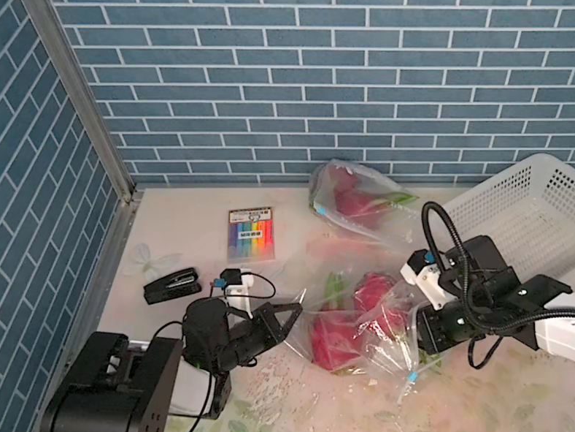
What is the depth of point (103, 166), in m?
1.188
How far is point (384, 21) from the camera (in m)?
0.963
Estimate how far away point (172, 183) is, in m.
1.269
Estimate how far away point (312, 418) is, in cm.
89.5
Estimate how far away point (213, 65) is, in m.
1.032
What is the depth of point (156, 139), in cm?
116.9
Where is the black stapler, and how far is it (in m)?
(182, 283), 1.041 m
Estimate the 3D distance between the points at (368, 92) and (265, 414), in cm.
63.9
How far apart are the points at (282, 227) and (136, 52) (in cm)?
43.9
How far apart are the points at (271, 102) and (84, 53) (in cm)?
35.5
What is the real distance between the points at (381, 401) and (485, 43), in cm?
67.2
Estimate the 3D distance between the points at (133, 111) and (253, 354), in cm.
59.6
